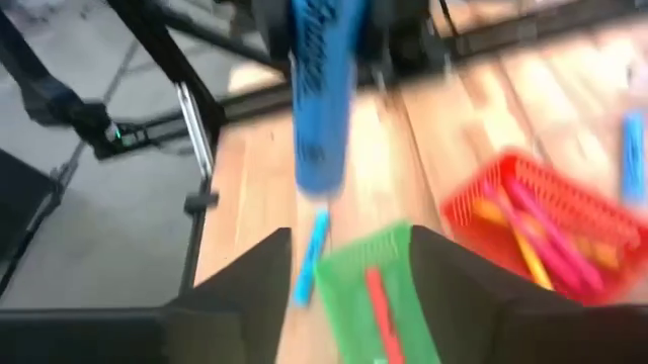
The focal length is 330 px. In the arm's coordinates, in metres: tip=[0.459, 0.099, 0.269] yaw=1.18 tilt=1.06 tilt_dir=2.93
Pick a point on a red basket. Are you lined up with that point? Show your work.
Red basket: at (581, 212)
Where the gripper would land if it went straight down: below the image
Offset right in the image ≈ 0.187 m
Offset up in the image ≈ 0.127 m
Image right, in the arm's axes = (cos(yaw), sin(yaw)) = (cos(1.18), sin(1.18)) = (0.381, 0.925)
Image up, in the arm's axes = (-sin(yaw), cos(yaw)) = (-0.925, 0.381)
Move = offset right × image right + offset up × image up = 0.187 × (0.381, 0.925) + 0.127 × (-0.925, 0.381) = (-0.046, 0.221) m
Target = tip + move = (0.459, 0.099) + (-0.046, 0.221) = (0.413, 0.320) m
Distance to move = √((-0.046)² + 0.221²) = 0.226 m
Lined up (within 0.02 m)? 0.226 ≥ 0.02, so no
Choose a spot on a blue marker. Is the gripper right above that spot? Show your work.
Blue marker: at (320, 229)
Where the gripper would land if it went straight down: below the image
Offset right in the image ≈ -0.092 m
Offset up in the image ≈ 0.165 m
Image right, in the arm's axes = (cos(yaw), sin(yaw)) = (cos(1.18), sin(1.18)) = (0.381, 0.925)
Image up, in the arm's axes = (-sin(yaw), cos(yaw)) = (-0.925, 0.381)
Move = offset right × image right + offset up × image up = -0.092 × (0.381, 0.925) + 0.165 × (-0.925, 0.381) = (-0.188, -0.022) m
Target = tip + move = (0.459, 0.099) + (-0.188, -0.022) = (0.271, 0.077) m
Distance to move = √((-0.188)² + (-0.022)²) = 0.189 m
Lined up (within 0.02 m)? 0.189 ≥ 0.02, so no
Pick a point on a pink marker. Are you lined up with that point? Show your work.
Pink marker: at (557, 264)
Where the gripper would land if it went straight down: below the image
Offset right in the image ≈ 0.151 m
Offset up in the image ≈ 0.083 m
Image right, in the arm's axes = (cos(yaw), sin(yaw)) = (cos(1.18), sin(1.18)) = (0.381, 0.925)
Image up, in the arm's axes = (-sin(yaw), cos(yaw)) = (-0.925, 0.381)
Move = offset right × image right + offset up × image up = 0.151 × (0.381, 0.925) + 0.083 × (-0.925, 0.381) = (-0.019, 0.171) m
Target = tip + move = (0.459, 0.099) + (-0.019, 0.171) = (0.440, 0.270) m
Distance to move = √((-0.019)² + 0.171²) = 0.172 m
Lined up (within 0.02 m)? 0.172 ≥ 0.02, so no
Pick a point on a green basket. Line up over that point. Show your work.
Green basket: at (379, 251)
Where the gripper would land if it went straight down: below the image
Offset right in the image ≈ -0.018 m
Offset up in the image ≈ 0.116 m
Image right, in the arm's axes = (cos(yaw), sin(yaw)) = (cos(1.18), sin(1.18)) = (0.381, 0.925)
Image up, in the arm's axes = (-sin(yaw), cos(yaw)) = (-0.925, 0.381)
Move = offset right × image right + offset up × image up = -0.018 × (0.381, 0.925) + 0.116 × (-0.925, 0.381) = (-0.114, 0.028) m
Target = tip + move = (0.459, 0.099) + (-0.114, 0.028) = (0.345, 0.127) m
Distance to move = √((-0.114)² + 0.028²) = 0.117 m
Already lined up (within 0.02 m)? 0.117 ≥ 0.02, so no
